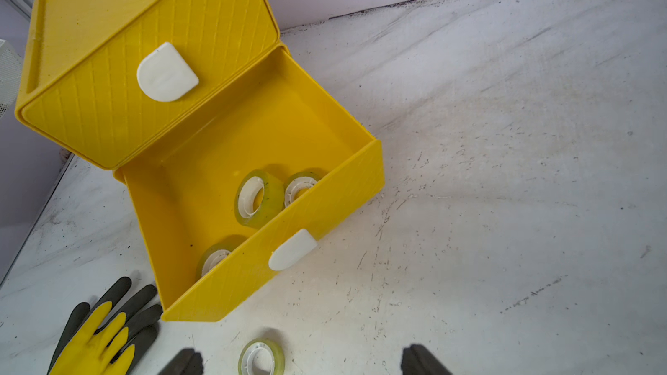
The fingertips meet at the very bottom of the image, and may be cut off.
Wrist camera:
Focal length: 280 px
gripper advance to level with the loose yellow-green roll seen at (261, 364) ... 12.2 cm.
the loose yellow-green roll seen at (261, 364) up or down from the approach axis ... Down.
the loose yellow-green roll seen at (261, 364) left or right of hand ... Left.
